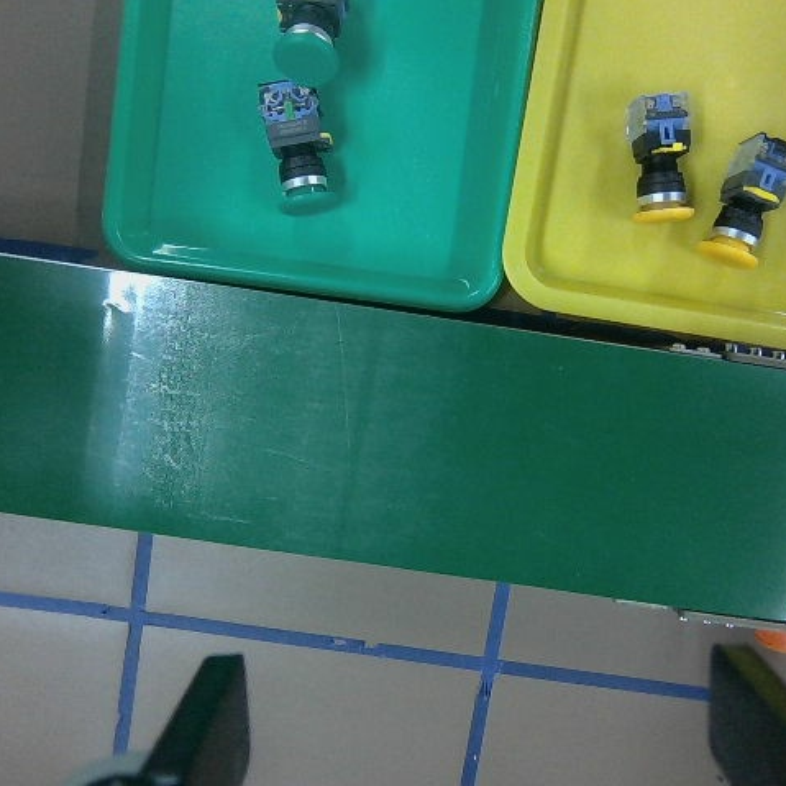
The TCP reaches the green tray at (x=422, y=105) after a tool-frame translation of 0.01 m to the left, 0.21 m up and 0.36 m forward.
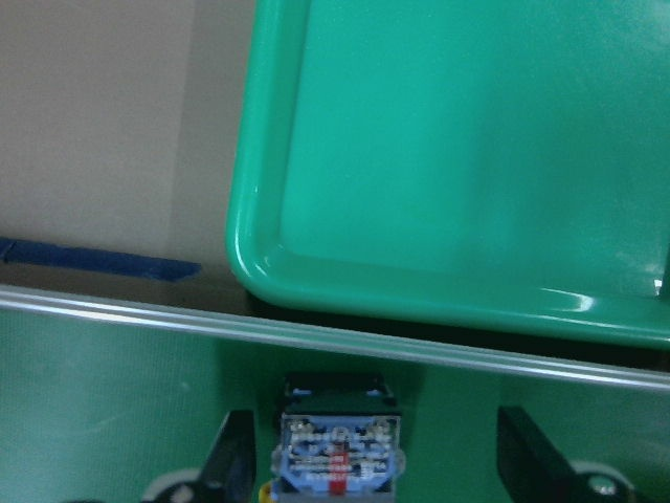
The TCP reaches the green tray at (x=452, y=162) after a tool-frame translation of 0.04 m to the right, 0.09 m up and 0.08 m forward.
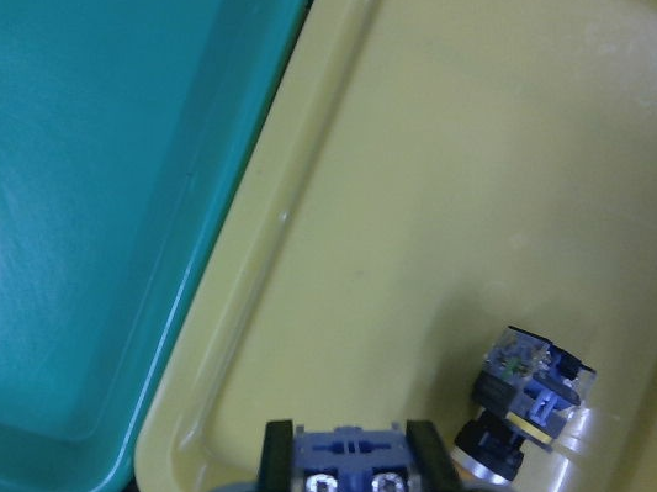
The TCP reaches the yellow tray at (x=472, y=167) after a tool-frame translation of 0.07 m to the right, 0.08 m up and 0.12 m forward.
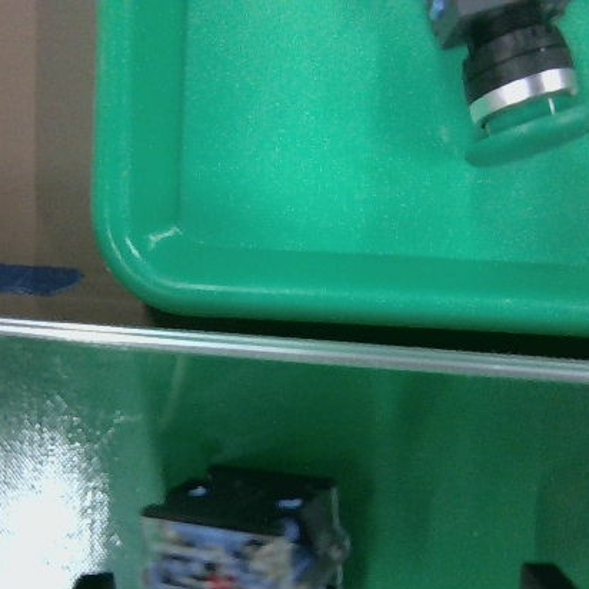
The TCP reaches the green tray at (x=285, y=177) after a tool-frame translation of 0.01 m to the left, 0.10 m up and 0.07 m forward.
